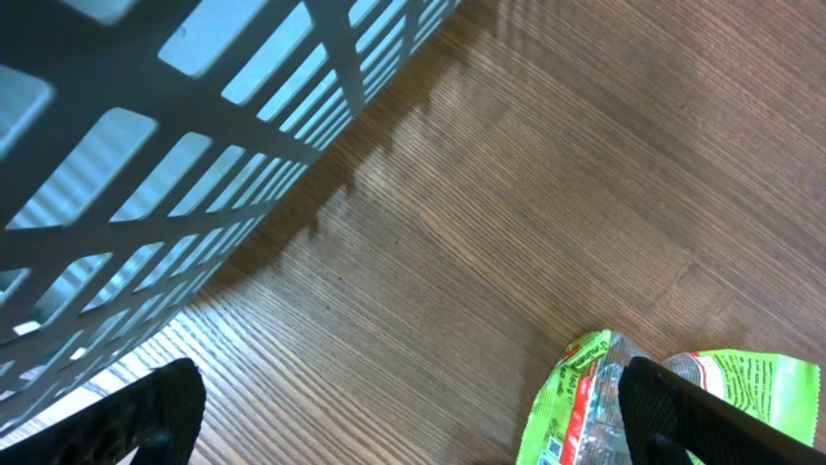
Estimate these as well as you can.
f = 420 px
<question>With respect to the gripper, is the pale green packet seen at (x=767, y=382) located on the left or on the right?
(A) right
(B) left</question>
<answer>(A)</answer>
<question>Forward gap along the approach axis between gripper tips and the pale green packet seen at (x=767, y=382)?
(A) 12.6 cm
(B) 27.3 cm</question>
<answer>(A)</answer>
